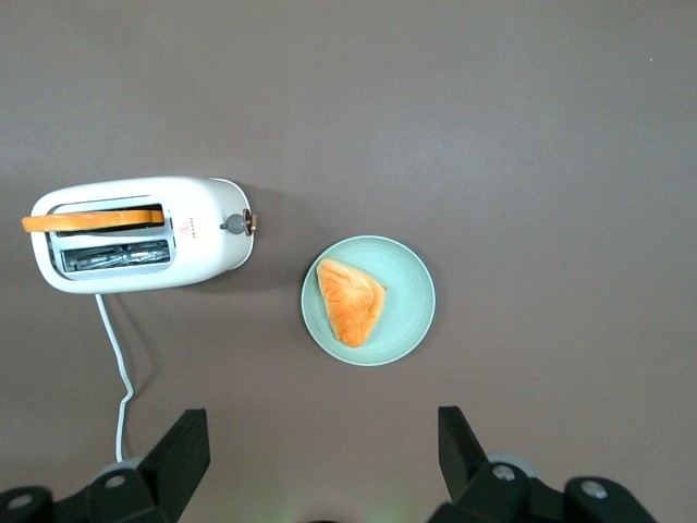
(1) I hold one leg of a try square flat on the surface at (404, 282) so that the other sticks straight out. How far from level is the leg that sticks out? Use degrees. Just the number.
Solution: 86
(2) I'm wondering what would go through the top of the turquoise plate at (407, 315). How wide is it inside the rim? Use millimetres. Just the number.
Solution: 185
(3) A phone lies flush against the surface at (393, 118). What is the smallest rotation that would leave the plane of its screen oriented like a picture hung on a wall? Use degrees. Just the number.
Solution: 90
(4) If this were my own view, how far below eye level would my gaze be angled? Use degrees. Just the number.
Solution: 82
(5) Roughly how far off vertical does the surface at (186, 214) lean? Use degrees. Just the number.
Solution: 85
